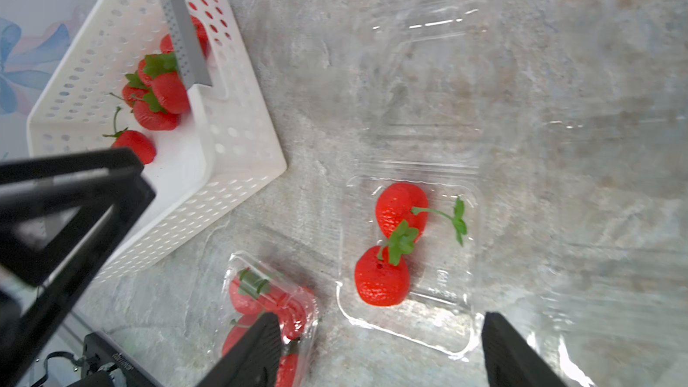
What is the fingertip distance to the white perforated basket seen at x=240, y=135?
roughly 7.7 in
